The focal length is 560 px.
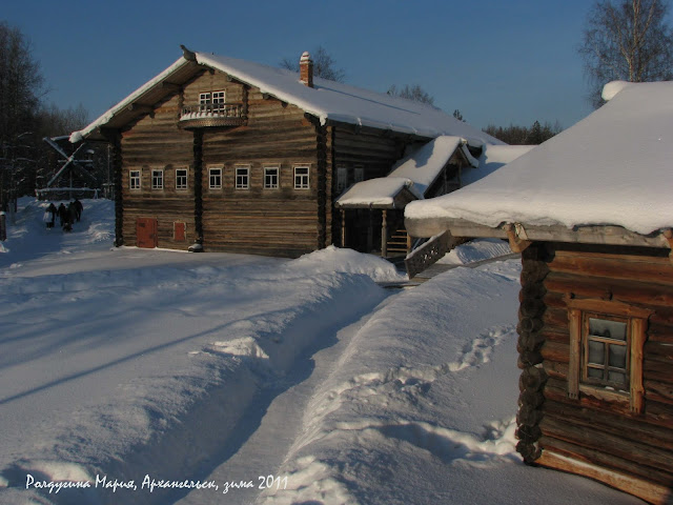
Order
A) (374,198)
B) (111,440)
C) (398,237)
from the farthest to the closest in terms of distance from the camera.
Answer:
(398,237)
(374,198)
(111,440)

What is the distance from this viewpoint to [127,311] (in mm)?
11359

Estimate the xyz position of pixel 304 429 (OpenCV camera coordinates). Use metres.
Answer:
(-0.39, 2.18, 6.89)

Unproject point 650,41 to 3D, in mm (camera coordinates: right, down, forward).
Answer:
(14535, -9763, 25922)

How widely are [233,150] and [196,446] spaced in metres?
17.2

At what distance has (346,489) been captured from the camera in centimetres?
482

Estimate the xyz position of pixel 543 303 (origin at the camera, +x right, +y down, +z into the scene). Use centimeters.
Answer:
(206, 51, 558)

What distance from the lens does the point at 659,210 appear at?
4105 millimetres

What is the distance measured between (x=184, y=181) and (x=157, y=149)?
2.00 metres

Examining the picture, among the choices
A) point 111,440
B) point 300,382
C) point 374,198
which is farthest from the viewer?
point 374,198

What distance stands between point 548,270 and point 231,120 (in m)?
18.0

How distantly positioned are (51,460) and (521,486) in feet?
14.5

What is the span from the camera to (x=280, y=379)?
877cm

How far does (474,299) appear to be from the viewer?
1302 cm

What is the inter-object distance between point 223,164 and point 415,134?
825cm

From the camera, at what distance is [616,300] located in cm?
507

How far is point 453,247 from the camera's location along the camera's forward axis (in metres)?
20.2

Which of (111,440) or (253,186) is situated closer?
(111,440)

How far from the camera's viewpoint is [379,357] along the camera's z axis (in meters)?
8.69

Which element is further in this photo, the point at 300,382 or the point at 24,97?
the point at 24,97

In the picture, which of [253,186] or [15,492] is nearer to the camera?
[15,492]

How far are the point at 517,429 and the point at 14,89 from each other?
134ft

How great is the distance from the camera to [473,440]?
6051 millimetres
